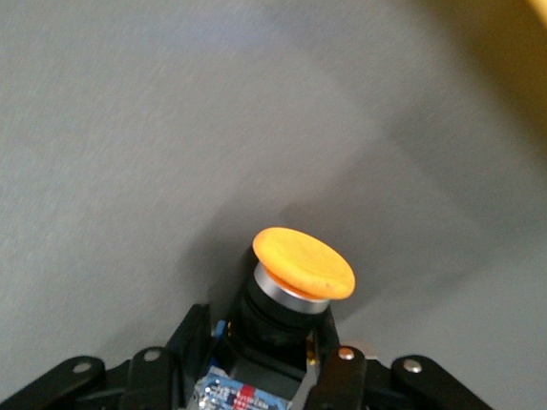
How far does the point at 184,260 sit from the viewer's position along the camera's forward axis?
0.501 ft

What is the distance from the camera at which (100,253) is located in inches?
5.84

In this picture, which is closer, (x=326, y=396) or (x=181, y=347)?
(x=326, y=396)

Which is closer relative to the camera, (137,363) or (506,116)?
(137,363)

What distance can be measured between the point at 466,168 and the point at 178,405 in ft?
0.469

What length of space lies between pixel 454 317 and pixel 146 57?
0.576 ft

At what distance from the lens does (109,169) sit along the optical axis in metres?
0.140

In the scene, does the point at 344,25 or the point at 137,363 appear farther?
the point at 344,25

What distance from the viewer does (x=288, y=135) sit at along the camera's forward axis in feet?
0.469

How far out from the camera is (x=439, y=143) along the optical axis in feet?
0.492

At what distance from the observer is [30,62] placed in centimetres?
12.7

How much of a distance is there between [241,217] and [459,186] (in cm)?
9.4

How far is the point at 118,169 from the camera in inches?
5.51

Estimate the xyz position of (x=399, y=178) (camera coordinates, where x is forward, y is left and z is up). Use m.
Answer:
(0.153, -0.052, 0.011)

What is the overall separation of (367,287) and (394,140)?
0.066 metres

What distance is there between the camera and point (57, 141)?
0.135 metres

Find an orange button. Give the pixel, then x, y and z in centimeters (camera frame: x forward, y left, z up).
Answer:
(298, 275), at (12.4, -0.8, -2.3)

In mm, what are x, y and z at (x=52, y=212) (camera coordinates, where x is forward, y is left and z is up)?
(142, 85, -3)
